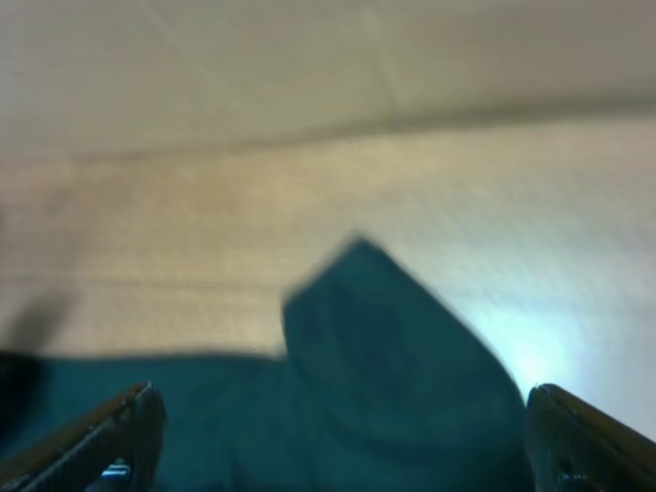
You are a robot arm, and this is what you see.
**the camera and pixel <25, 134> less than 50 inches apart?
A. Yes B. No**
A

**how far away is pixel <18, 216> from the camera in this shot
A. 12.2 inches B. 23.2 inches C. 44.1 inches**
B

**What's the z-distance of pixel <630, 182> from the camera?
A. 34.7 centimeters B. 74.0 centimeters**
A

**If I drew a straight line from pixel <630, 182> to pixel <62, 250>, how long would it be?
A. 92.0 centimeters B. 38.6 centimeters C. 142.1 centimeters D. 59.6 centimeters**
D

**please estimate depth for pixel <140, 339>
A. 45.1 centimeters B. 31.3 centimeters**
A

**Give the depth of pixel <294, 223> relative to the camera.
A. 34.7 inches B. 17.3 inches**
B

